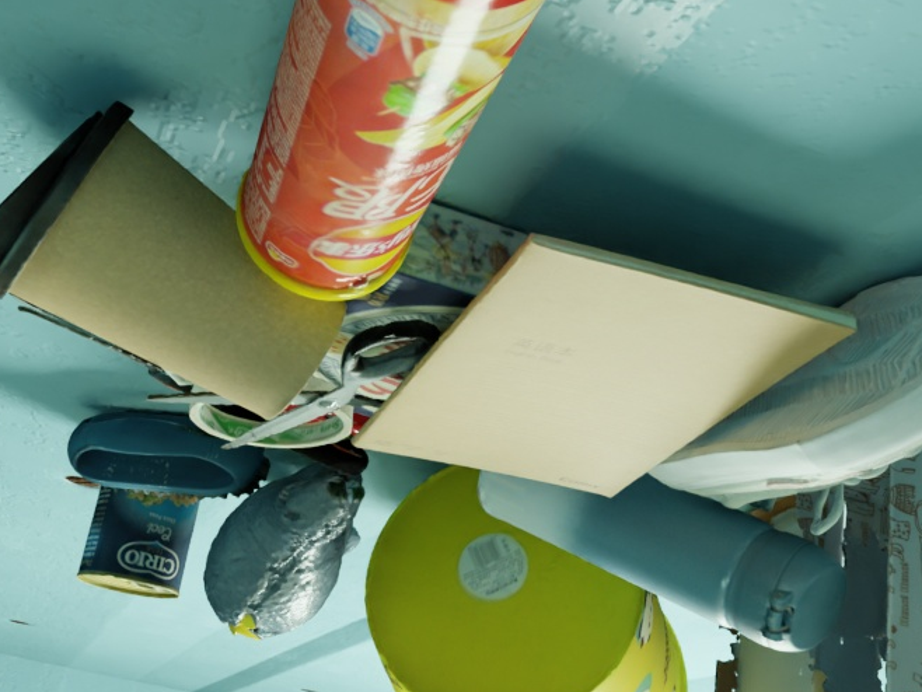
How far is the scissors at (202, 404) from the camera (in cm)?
75.5
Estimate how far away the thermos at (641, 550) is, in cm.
73.8
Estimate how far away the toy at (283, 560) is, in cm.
91.7
